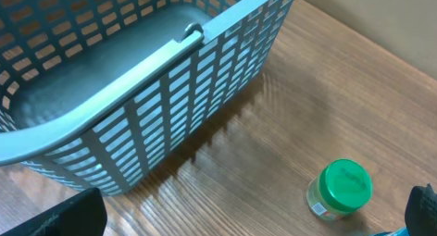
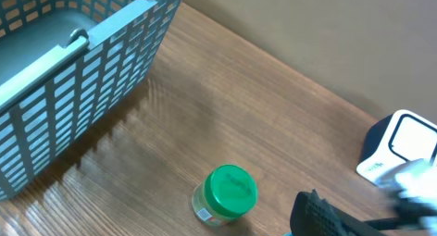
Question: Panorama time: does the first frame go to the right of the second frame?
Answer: No.

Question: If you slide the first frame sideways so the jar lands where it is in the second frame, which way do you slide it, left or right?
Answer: Left.

